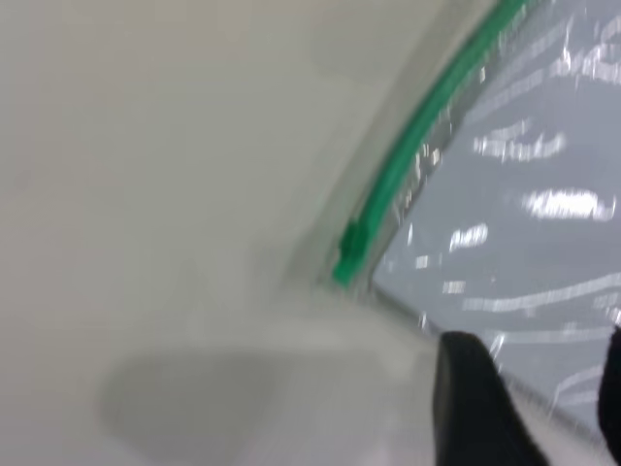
Prompt: Give the depth of the slider at (350, 254) relative to the camera. [mm] No need to be exact. Don't use digits.
Response: two hundred twenty-eight millimetres

Prompt: What's the depth of the spot at (390, 95) in this frame in mm? No need to be exact. Don't use digits.
Response: two hundred forty-three millimetres

Prompt: Report the depth value at the spot at (594, 202). [mm] No need to be exact. Don't use digits.
Response: two hundred forty-three millimetres

Prompt: In this picture, how far from the camera is the spot at (360, 285) in mm? No need to be exact. Don't use digits.
Response: two hundred twenty-nine millimetres

Prompt: depth of the spot at (226, 168)
[mm] No need to be exact. Don't use digits.
Response: two hundred thirty-one millimetres

Prompt: What's the range from the camera to the spot at (368, 129) in mm? No need to be exact. Don't use digits.
Response: two hundred forty-one millimetres

